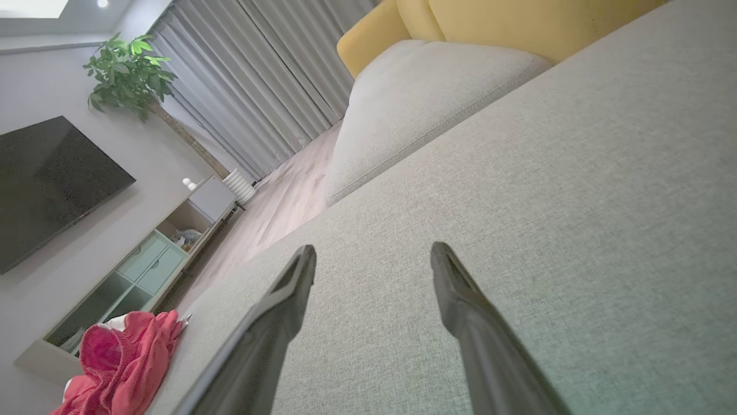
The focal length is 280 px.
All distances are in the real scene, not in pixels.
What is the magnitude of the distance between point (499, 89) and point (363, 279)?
1.571 feet

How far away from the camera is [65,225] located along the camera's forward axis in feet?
6.247

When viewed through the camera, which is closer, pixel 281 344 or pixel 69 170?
pixel 281 344

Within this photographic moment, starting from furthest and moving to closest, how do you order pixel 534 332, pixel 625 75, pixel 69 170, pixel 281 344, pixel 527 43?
pixel 69 170
pixel 527 43
pixel 625 75
pixel 534 332
pixel 281 344

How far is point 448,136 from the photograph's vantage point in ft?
1.302

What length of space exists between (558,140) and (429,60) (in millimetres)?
842

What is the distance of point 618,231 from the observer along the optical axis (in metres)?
0.159

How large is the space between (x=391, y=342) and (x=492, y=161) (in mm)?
191

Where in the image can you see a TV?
[46, 184]

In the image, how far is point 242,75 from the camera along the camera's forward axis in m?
3.407

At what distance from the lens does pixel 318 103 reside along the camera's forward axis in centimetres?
359.0

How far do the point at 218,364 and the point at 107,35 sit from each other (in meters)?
4.769

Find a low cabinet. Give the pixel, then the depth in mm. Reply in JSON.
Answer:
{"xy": [143, 264], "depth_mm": 2000}

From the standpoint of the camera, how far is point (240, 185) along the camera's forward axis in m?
3.383

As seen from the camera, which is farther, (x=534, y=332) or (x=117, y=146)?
(x=117, y=146)

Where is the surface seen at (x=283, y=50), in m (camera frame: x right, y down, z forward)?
(-0.997, -2.101, 3.269)

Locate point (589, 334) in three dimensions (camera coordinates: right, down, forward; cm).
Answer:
(10.9, 5.1, 13.8)

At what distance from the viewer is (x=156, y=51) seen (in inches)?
128.17

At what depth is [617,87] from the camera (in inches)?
9.51
